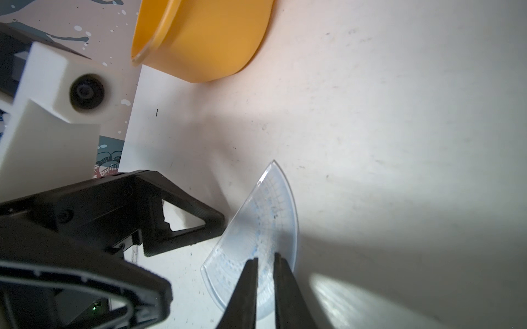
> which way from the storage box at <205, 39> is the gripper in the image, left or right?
right
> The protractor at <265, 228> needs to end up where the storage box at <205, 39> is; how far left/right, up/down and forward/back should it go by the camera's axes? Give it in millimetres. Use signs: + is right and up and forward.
(-38, 111, 7)
